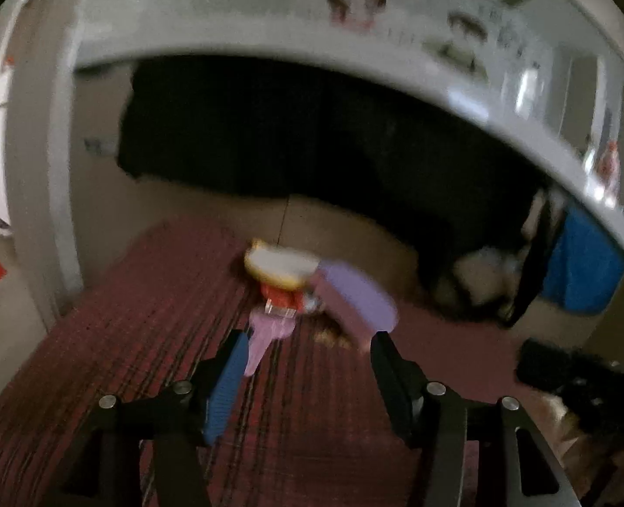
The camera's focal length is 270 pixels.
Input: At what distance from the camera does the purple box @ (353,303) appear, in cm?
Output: 27.5
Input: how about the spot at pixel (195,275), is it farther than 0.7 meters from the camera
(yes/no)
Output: no
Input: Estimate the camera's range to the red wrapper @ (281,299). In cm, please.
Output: 29.2
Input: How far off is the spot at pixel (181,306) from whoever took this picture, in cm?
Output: 25.3
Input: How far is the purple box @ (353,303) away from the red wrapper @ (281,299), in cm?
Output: 7.9
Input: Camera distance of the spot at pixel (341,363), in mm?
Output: 251
